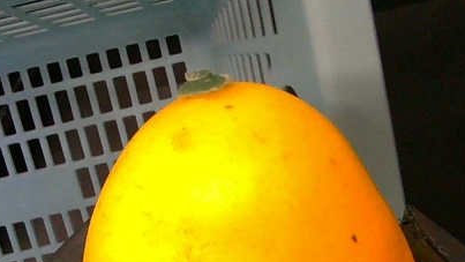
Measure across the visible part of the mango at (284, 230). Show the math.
True size ≈ 5.1 cm
Opposite edges: (89, 230), (400, 230)
Size in the image = 400 - 89 = 311 px
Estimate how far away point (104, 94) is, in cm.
32.5
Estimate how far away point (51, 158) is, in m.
0.316
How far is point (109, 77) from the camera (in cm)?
31.4
